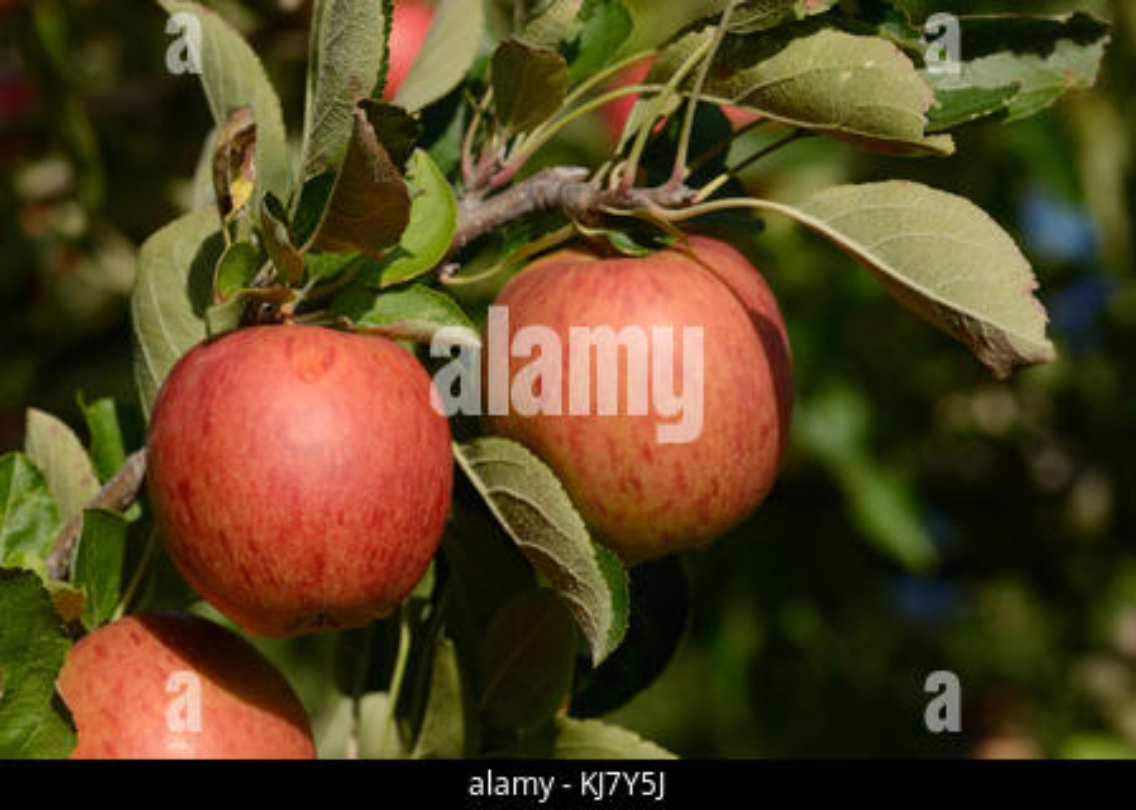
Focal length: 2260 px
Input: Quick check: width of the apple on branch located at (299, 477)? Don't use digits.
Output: three inches
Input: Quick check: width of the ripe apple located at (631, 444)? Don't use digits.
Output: three inches
